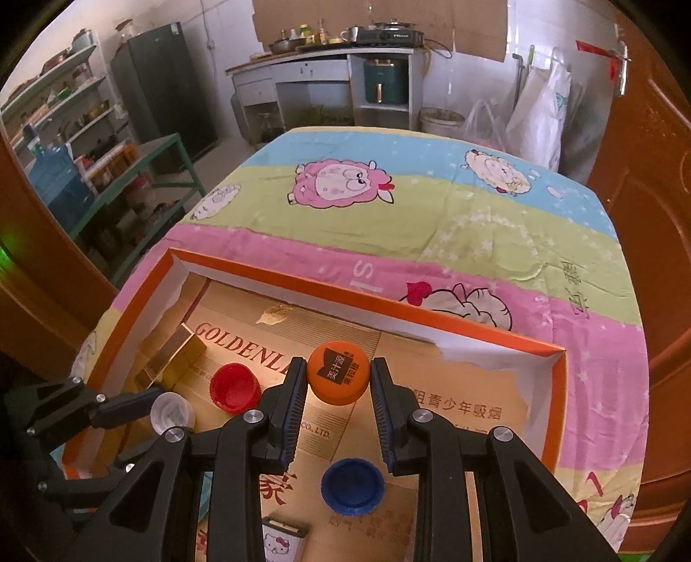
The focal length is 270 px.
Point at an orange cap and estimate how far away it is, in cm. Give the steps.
Position in the image: (337, 367)
Edges: (338, 340), (338, 405)
Size in the image = 405 - 340 = 65 px
True size ~ 3.0 cm
Depth = focal length * true size / size in the image = 270 * 3.0 / 65 = 12.5 cm
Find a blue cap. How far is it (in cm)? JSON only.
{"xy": [351, 484], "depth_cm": 10.6}
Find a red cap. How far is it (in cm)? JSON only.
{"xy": [233, 389], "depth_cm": 14.6}
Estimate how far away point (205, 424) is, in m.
0.140
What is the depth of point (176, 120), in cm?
166.0
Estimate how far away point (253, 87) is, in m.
1.289
